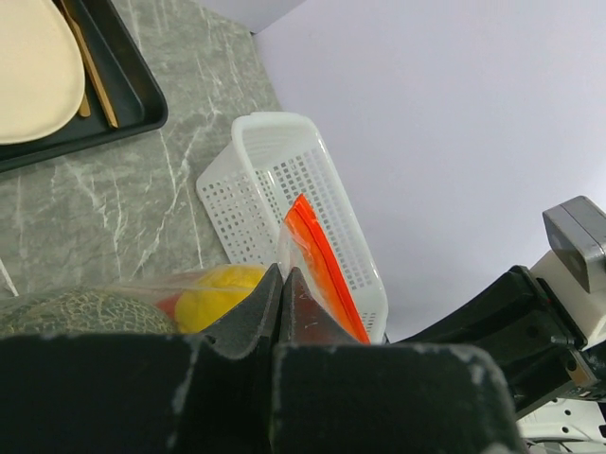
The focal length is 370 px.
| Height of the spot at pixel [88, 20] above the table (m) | 0.000 |
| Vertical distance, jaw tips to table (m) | 0.222 |
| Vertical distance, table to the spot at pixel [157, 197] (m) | 0.000 |
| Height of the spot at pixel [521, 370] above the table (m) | 0.286 |
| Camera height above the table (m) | 0.298 |
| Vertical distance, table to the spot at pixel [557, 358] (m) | 0.306 |
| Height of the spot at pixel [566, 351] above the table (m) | 0.312 |
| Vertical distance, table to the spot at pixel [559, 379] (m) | 0.304 |
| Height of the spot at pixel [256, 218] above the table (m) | 0.084 |
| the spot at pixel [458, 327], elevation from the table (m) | 0.258 |
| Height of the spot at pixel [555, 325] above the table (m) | 0.311 |
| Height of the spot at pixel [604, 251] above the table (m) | 0.343 |
